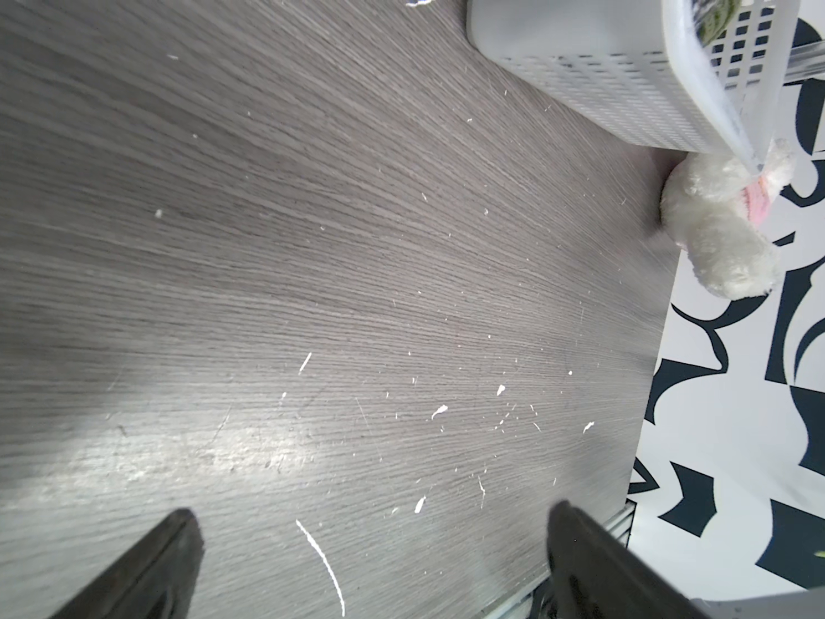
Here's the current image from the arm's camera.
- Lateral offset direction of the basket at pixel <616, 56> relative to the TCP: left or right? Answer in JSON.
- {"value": "right"}
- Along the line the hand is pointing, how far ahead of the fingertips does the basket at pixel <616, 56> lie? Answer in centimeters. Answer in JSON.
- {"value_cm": 14.1}
